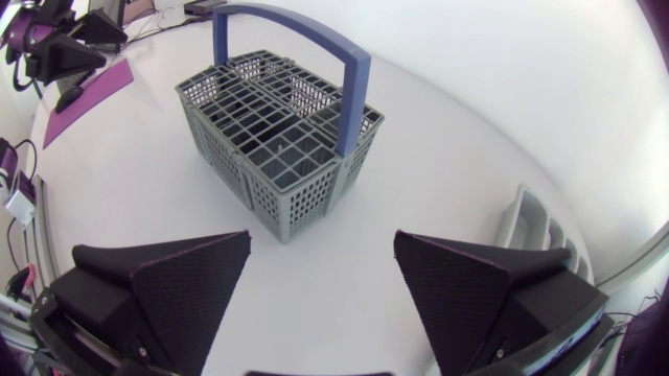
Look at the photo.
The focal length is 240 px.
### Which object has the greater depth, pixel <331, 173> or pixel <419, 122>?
pixel <419, 122>

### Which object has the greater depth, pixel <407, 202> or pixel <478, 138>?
pixel <478, 138>

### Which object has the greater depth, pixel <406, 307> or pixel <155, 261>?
pixel <406, 307>

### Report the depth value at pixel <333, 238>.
0.283 meters

